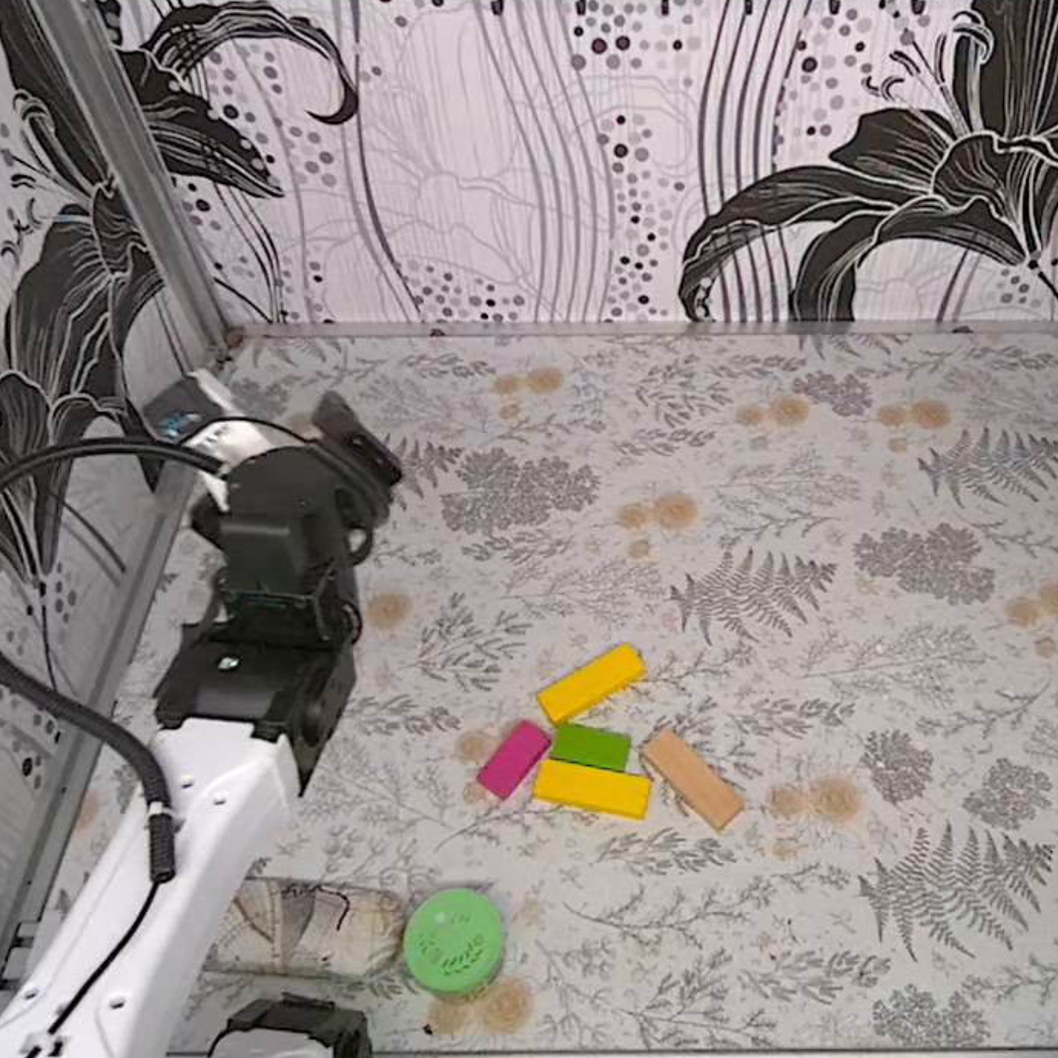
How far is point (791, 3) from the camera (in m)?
0.996
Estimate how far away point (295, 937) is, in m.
0.799
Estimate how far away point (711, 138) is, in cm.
110.3
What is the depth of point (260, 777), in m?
0.530
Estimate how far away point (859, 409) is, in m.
1.169
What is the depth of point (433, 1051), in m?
0.790
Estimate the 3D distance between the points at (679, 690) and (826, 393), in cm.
37.1
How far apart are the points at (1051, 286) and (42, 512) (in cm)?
102.1
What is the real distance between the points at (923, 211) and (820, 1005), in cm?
74.8
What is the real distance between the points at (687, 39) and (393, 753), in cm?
67.4
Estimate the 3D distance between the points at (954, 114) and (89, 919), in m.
0.947
